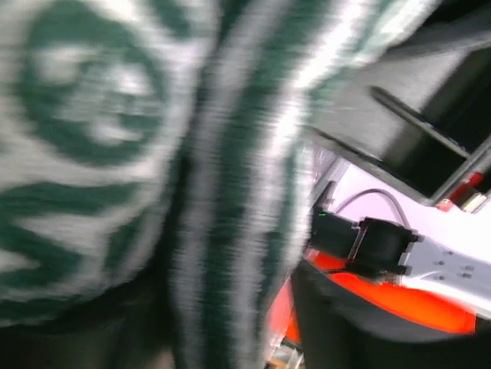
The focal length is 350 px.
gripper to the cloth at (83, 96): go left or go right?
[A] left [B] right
A
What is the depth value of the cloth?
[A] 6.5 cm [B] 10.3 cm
A
